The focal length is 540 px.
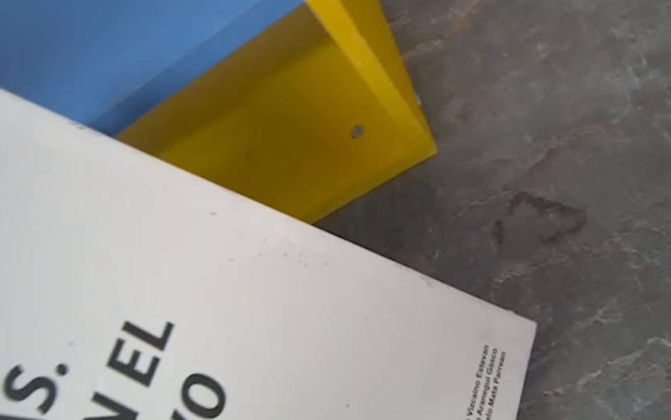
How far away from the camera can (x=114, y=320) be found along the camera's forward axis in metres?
0.181

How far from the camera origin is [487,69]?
335mm

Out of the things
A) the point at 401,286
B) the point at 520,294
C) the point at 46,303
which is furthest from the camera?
the point at 520,294

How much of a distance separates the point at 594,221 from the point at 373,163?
0.446 feet

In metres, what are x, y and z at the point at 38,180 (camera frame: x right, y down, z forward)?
(-0.094, -0.008, 0.186)

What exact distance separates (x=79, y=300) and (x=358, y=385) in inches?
3.79

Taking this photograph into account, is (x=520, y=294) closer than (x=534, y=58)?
Yes

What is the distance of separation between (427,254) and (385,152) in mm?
68

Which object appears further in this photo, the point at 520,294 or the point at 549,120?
the point at 549,120

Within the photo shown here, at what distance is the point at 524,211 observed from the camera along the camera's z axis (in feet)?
0.937

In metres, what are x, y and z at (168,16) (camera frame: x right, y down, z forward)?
(-0.074, -0.082, 0.262)

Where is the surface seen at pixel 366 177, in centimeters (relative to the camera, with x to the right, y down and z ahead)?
(2.2, -1.8, 33.7)

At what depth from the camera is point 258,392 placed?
0.606ft

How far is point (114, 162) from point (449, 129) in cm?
20.5

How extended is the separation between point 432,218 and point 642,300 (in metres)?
0.122

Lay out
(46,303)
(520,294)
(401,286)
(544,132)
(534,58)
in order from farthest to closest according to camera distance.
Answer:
(534,58) → (544,132) → (520,294) → (401,286) → (46,303)

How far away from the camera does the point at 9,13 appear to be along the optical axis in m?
0.352

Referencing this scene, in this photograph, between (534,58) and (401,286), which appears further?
(534,58)

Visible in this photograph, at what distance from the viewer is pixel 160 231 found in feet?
0.623

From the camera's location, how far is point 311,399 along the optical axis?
0.188m

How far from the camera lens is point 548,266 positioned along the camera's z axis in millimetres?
266

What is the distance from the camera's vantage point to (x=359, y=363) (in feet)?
0.634

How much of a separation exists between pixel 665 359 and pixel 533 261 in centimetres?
7.6
